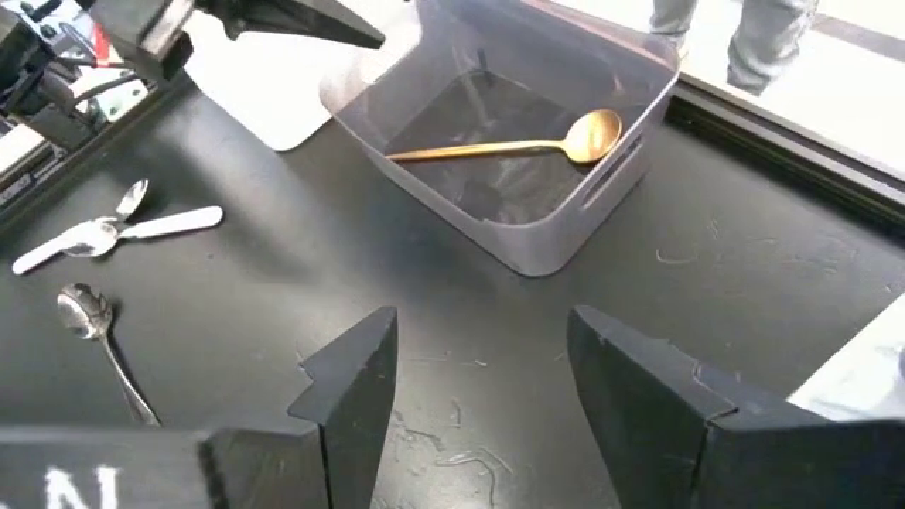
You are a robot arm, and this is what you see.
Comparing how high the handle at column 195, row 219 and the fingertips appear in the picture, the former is higher.
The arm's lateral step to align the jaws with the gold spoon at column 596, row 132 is 8.8 cm right.
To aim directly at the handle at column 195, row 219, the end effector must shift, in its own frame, down.
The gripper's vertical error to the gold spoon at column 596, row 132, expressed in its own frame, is 2.2 cm up.
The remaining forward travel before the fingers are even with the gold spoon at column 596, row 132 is 22.3 cm.
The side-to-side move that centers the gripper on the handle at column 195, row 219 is 23.1 cm left.
